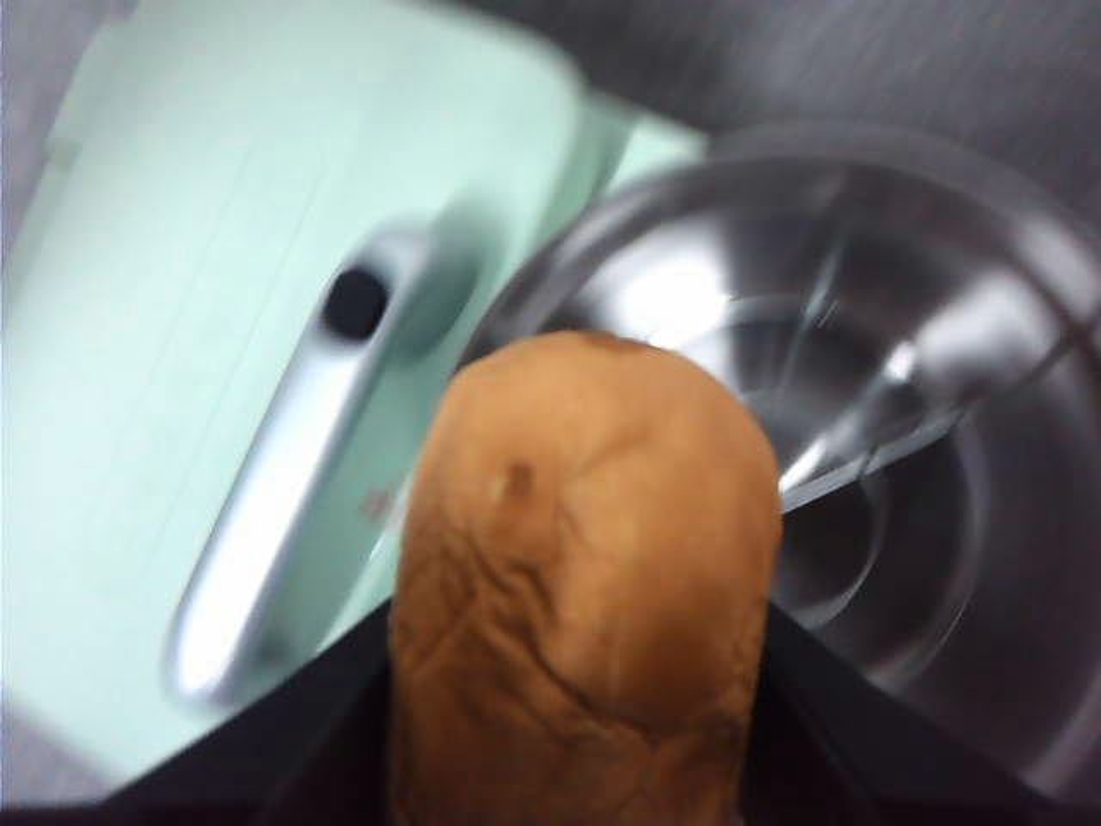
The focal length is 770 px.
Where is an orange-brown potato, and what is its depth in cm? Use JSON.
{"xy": [584, 587], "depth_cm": 7.5}
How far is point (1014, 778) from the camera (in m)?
0.069
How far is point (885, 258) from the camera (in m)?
0.195
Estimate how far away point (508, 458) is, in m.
0.081
